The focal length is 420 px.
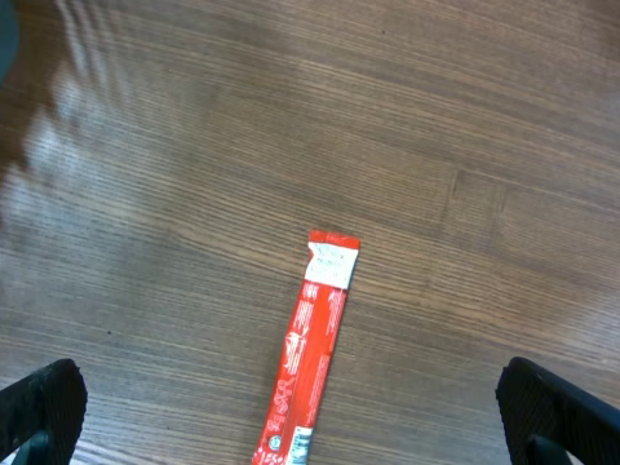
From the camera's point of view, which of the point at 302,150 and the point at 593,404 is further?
the point at 302,150

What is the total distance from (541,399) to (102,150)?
0.815 ft

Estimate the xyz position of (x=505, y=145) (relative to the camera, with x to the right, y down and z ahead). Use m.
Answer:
(0.133, -0.060, 0.290)

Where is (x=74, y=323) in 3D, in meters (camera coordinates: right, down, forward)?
(-0.135, 0.052, 0.234)

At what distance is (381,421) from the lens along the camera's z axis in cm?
25.9

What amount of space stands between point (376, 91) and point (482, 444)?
0.782ft

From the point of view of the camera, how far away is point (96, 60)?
249mm

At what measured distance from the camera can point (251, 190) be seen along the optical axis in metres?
0.258

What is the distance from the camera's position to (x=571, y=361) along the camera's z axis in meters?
0.285

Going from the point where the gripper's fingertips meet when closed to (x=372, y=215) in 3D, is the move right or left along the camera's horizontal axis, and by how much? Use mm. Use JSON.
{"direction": "right", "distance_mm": 44}

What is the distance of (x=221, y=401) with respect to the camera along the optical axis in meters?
0.244

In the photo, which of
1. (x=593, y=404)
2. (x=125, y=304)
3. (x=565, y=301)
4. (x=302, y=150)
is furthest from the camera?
(x=565, y=301)

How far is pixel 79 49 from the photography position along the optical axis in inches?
9.76

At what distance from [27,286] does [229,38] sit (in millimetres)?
192

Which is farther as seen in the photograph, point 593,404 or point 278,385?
point 278,385

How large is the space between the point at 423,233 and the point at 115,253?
0.191m

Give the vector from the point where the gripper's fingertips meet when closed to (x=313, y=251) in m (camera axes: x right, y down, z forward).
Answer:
(0.006, -0.023, 0.156)

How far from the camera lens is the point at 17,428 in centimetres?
7.1

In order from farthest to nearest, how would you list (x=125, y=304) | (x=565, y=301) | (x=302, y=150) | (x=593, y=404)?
(x=565, y=301) > (x=302, y=150) > (x=125, y=304) > (x=593, y=404)

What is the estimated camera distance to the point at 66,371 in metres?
0.086

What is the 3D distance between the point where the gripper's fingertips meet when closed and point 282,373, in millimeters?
157

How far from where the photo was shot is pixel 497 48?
0.296 metres

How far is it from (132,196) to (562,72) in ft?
1.003

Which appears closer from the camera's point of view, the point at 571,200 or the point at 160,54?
the point at 160,54

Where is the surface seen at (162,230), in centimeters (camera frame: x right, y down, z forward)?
(-8.8, -0.1, 24.7)

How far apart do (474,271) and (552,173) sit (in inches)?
3.57

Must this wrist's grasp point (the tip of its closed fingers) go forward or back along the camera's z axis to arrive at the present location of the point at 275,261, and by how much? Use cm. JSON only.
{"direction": "forward", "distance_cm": 16.2}
